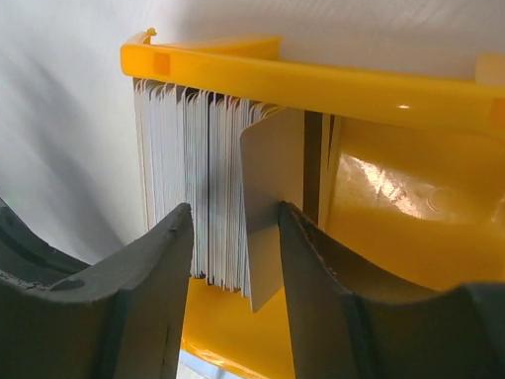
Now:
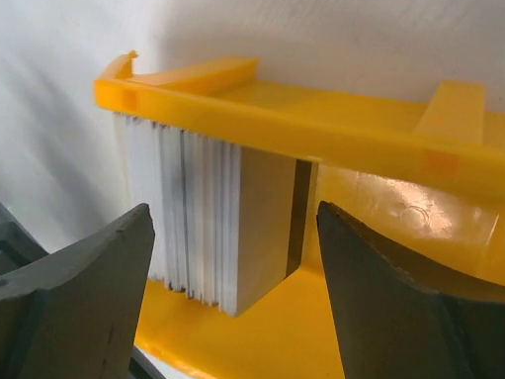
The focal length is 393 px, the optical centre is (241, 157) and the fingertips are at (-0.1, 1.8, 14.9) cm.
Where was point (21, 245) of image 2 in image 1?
[13, 230]
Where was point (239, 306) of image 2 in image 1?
[255, 294]
